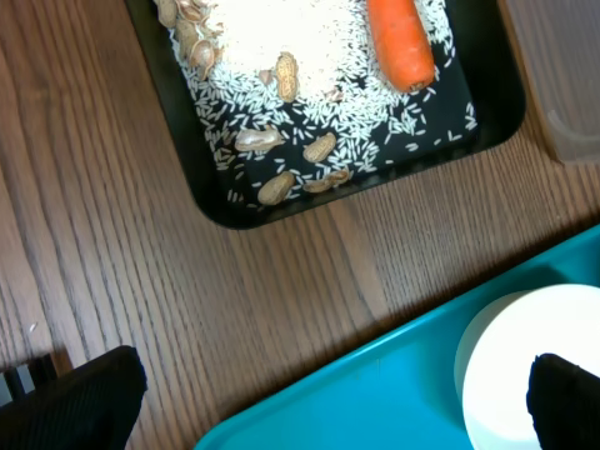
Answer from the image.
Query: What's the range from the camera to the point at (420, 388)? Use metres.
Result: 0.253 metres
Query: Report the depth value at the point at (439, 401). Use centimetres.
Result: 25.3 centimetres
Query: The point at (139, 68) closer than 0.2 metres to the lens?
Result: no
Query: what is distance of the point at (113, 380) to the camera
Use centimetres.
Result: 8.7 centimetres
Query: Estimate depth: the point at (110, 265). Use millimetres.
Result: 258 millimetres
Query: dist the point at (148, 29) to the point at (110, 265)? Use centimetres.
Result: 13.9 centimetres
